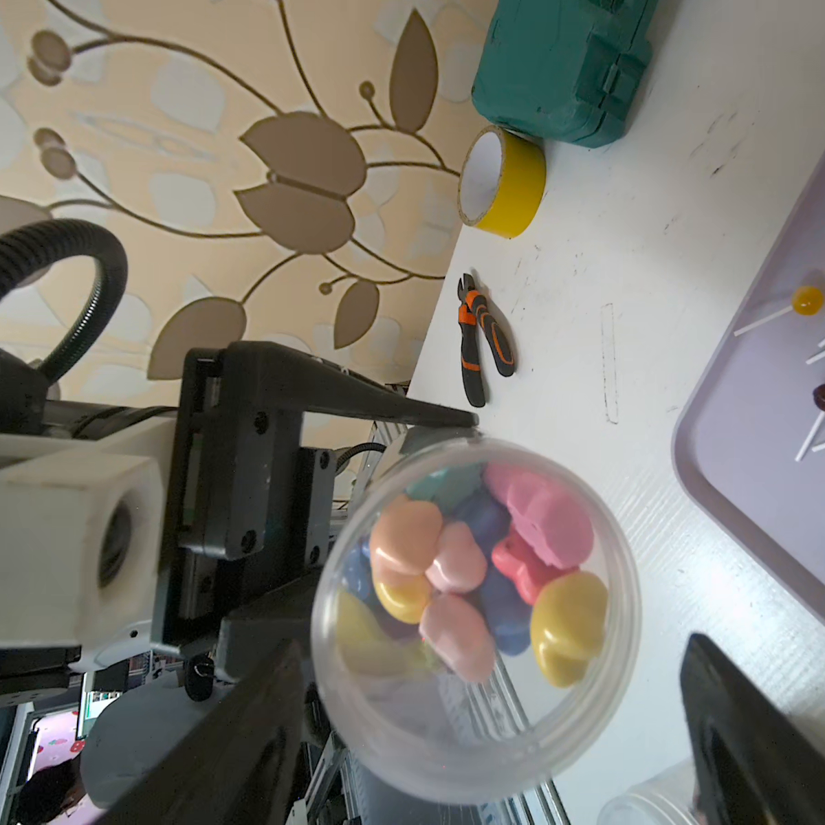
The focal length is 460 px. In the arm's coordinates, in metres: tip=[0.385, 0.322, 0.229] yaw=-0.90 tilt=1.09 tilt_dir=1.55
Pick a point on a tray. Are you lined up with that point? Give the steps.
Tray: pixel (758, 457)
Going straight down, the gripper lands at: (498, 663)
Error right in the picture ≈ -0.046 m, ignoring height (the point only appears right of the landing spot because of the viewpoint)
Error up in the picture ≈ 0.047 m
Picture right, in the arm's axes = (cos(yaw), sin(yaw)) = (cos(-0.90), sin(-0.90)) = (0.622, -0.783)
Picture up, in the arm's axes = (-sin(yaw), cos(yaw)) = (0.783, 0.622)
Move = error right × picture right + error up × picture up = -0.046 × (0.622, -0.783) + 0.047 × (0.783, 0.622) = (0.008, 0.065) m
Target = tip + move = (0.385, 0.322) + (0.008, 0.065) = (0.393, 0.387) m
Distance to move = √(0.008² + 0.065²) = 0.065 m
Lined up (within 0.02 m)? 0.065 ≥ 0.02, so no
